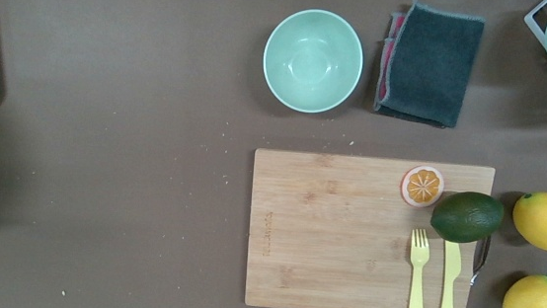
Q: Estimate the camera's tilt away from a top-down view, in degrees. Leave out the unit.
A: 8
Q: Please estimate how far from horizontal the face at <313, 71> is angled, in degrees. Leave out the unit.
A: 5
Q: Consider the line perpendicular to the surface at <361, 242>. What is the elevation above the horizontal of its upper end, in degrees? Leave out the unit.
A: 89
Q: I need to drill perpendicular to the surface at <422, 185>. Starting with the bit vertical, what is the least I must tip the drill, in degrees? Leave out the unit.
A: 3
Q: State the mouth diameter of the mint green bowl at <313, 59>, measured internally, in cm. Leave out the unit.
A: 10.9
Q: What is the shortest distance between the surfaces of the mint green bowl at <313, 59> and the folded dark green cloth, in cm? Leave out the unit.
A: 3.1
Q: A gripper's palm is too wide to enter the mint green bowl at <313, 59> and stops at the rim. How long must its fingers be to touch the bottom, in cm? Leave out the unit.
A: 3.8
